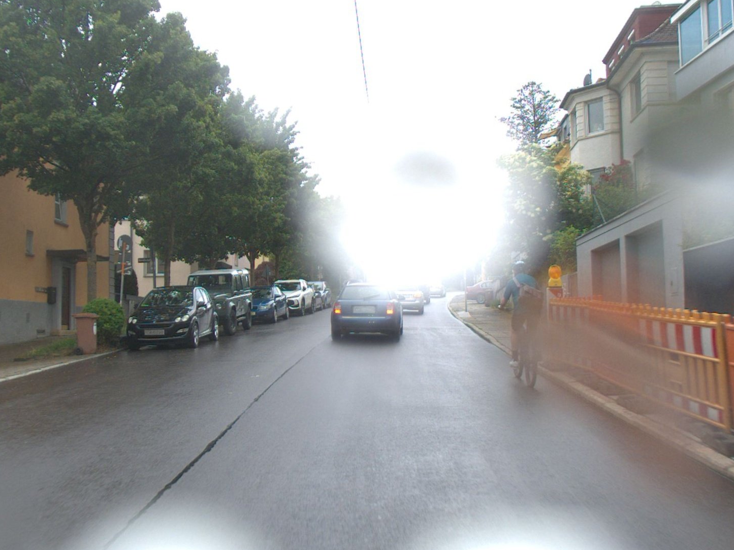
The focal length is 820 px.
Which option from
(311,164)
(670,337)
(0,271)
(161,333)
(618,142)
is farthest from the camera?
(311,164)

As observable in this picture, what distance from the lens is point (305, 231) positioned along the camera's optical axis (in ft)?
143

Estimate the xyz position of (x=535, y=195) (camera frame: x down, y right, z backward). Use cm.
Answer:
(-260, 575, -2830)

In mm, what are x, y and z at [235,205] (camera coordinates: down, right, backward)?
(-2465, -4883, -30190)

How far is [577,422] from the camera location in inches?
356

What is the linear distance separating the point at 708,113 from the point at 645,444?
68.2 feet

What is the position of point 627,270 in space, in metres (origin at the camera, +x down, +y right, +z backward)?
(-0.10, 5.88, -18.79)

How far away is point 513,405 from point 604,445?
2.48 metres

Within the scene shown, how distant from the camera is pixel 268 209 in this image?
113 ft

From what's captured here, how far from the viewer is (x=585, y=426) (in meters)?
8.82

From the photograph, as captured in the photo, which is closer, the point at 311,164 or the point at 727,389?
the point at 727,389

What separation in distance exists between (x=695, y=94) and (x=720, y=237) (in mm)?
15124

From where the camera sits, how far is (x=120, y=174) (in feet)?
67.2

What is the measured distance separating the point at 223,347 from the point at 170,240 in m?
14.3

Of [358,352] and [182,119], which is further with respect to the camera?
[182,119]

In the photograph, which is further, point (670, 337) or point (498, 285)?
point (498, 285)

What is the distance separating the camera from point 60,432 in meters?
8.51

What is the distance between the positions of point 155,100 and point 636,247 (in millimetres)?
11999

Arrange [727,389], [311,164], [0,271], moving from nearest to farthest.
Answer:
[727,389], [0,271], [311,164]

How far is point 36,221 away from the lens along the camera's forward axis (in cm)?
2521

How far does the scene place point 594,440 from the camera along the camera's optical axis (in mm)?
8070

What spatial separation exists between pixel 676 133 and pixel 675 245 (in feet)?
63.0

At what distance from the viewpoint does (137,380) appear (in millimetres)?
13096
